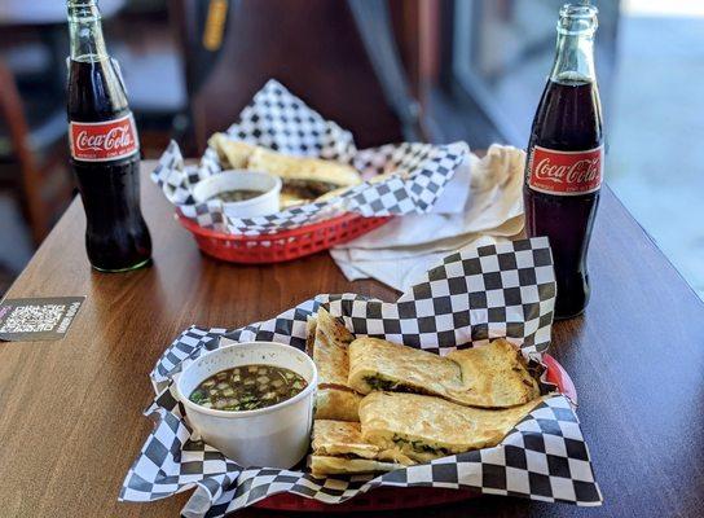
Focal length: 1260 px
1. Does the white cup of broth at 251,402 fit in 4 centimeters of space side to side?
no
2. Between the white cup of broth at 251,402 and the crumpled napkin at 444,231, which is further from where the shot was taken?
crumpled napkin
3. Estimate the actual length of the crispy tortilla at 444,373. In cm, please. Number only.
12.4
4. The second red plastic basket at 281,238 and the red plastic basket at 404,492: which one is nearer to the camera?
red plastic basket
